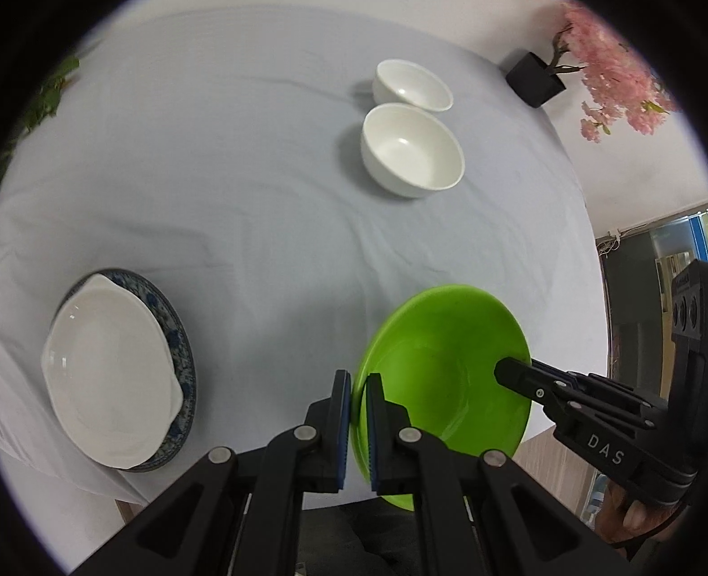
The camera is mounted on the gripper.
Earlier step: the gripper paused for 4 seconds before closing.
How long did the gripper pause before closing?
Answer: 4 seconds
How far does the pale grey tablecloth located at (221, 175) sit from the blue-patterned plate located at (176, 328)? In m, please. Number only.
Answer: 0.143
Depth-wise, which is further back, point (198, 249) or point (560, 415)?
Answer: point (198, 249)
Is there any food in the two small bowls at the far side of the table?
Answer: No, both of those bowls look empty.
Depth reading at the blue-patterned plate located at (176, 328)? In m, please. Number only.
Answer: 0.177
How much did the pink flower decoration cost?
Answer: I can't tell its price from the photo.
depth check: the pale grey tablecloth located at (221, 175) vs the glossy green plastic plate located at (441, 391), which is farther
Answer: pale grey tablecloth
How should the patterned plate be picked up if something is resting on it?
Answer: Lift the top dish off first.
